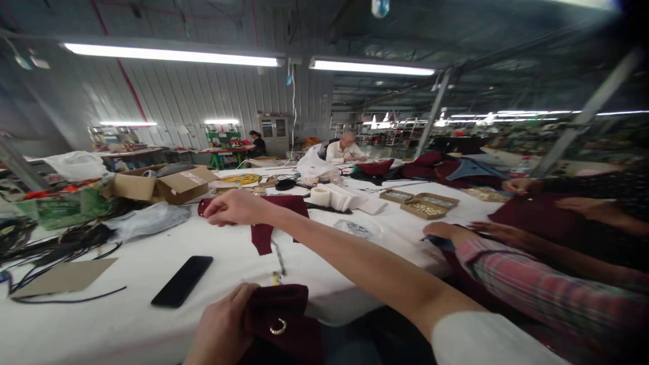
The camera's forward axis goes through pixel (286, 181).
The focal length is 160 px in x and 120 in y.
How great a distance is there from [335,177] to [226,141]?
147.00 inches

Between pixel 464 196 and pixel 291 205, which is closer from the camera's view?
pixel 291 205

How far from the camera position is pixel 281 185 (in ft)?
3.889

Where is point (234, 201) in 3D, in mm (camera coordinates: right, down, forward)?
(-97, 49, 292)

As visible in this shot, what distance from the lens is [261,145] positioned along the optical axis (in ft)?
13.523

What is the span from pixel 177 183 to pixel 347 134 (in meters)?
1.844

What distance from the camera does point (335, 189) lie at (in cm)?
89.3

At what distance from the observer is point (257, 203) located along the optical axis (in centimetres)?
27.3

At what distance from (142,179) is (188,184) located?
22.9cm

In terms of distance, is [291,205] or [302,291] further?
[291,205]

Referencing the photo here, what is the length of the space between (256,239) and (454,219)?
36.77 inches

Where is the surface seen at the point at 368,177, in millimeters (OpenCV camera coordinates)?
(692, -48, 1331)

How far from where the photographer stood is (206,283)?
442mm

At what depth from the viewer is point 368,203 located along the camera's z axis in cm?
81.6

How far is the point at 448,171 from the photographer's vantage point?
1127mm

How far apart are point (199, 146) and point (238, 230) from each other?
5343 mm

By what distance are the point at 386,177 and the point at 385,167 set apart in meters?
0.107

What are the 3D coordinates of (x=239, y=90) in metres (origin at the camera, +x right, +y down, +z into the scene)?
(-1.174, -2.979, 3.890)

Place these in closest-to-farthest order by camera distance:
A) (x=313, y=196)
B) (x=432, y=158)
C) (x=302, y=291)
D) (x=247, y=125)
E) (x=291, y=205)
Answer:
(x=302, y=291)
(x=291, y=205)
(x=313, y=196)
(x=432, y=158)
(x=247, y=125)

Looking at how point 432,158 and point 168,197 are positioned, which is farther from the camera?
point 432,158

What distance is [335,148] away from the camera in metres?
2.116

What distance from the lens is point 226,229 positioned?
686 mm

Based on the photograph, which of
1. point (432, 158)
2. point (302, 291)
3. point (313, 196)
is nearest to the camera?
point (302, 291)
